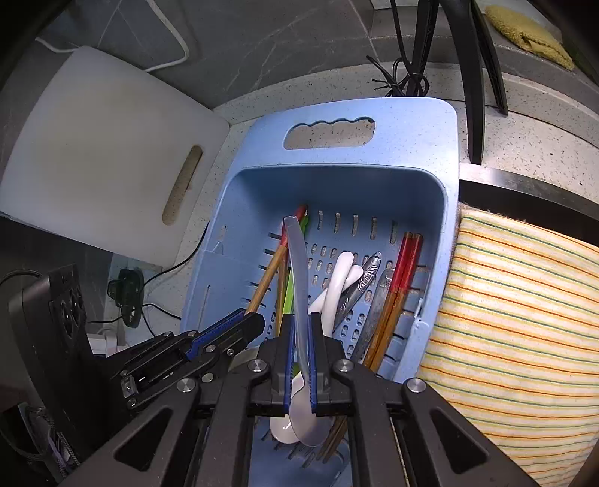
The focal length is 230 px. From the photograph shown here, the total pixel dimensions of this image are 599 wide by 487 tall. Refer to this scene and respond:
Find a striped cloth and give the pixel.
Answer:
(517, 330)

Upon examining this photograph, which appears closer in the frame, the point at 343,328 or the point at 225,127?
the point at 343,328

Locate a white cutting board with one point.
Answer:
(101, 161)

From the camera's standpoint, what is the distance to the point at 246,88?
0.897 ft

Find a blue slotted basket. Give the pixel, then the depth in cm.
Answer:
(337, 180), 15.2 cm

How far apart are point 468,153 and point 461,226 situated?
0.101 metres

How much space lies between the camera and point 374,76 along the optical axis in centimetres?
19.2

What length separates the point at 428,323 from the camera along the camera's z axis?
0.296 feet

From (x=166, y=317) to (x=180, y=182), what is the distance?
0.226m

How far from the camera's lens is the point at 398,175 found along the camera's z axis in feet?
0.386

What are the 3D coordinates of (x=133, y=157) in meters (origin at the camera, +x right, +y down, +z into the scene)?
(-0.247, -0.151, 0.251)

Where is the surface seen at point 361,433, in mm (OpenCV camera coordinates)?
(16, 46, 47)

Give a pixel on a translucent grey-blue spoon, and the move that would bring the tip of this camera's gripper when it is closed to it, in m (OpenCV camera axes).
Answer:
(298, 262), offset (-0.003, -0.035, -0.005)

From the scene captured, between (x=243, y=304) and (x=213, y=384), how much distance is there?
16.1 cm

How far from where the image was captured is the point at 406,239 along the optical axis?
0.539 ft

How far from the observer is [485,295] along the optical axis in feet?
0.370

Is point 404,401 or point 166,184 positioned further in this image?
point 166,184

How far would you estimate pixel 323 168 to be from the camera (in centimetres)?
14.4

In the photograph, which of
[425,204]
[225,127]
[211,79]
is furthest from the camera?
[225,127]

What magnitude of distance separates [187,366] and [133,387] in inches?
1.71

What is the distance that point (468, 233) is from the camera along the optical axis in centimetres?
12.3
